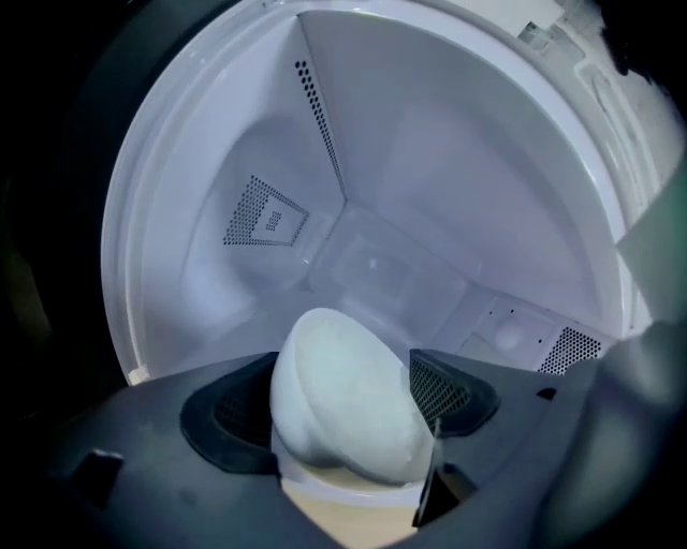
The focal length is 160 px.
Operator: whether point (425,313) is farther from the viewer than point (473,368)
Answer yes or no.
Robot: Yes.
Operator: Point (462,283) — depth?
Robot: 0.270 metres.
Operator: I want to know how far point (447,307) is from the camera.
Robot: 0.284 metres.
